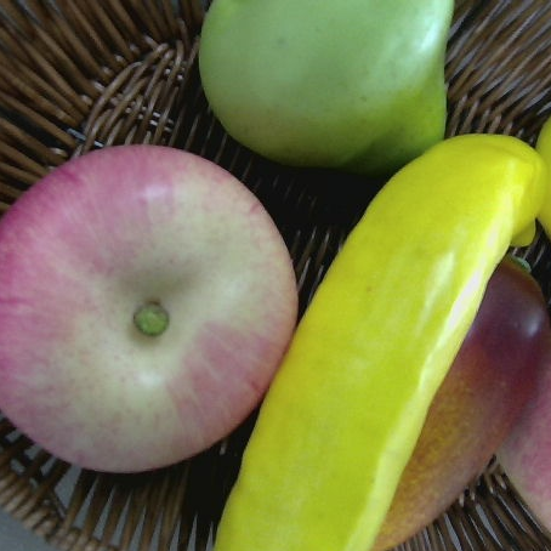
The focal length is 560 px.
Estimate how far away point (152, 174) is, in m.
0.129
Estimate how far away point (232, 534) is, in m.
0.137
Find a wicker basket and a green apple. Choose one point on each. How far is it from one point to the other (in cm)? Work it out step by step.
Wicker basket: at (10, 87), depth ~ 16.7 cm
Green apple: at (329, 84), depth ~ 14.8 cm
Gap in the image plane ~ 9.2 cm
Depth gap = 16.7 - 14.8 = 1.9 cm
Distance = sqrt(gap in the image plane**2 + depth gap**2) = sqrt(9.2**2 + 1.9**2) = 9.4 cm
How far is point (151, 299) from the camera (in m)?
0.128
